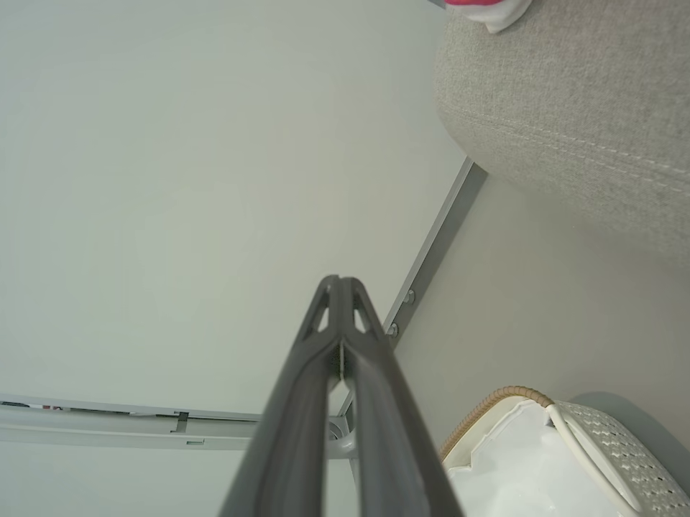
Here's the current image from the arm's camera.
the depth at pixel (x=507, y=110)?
24.1 cm.
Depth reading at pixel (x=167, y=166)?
56.4 cm.
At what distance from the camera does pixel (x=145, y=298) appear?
66.8 cm.
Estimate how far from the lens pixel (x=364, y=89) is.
57.9 cm.
